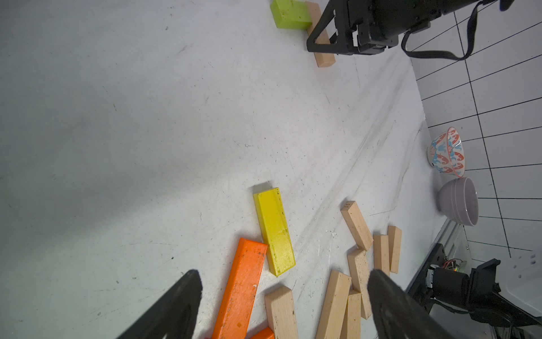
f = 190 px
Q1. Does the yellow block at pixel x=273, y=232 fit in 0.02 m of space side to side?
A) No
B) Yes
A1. A

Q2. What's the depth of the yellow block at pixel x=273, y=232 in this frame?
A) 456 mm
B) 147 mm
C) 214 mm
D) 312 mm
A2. C

